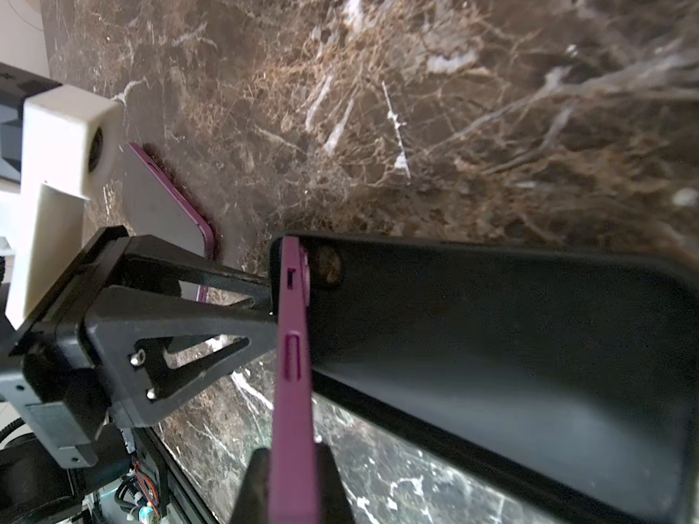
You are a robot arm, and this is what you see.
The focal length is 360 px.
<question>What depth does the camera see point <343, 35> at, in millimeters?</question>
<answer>143 millimeters.</answer>
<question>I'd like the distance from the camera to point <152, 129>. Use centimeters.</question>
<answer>26.8 centimeters.</answer>
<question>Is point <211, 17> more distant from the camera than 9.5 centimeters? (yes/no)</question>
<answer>Yes.</answer>
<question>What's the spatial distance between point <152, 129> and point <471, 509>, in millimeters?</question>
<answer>300 millimeters.</answer>
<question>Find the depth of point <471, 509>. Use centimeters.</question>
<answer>14.1 centimeters.</answer>
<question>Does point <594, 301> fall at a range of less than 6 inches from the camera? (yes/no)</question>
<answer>Yes.</answer>
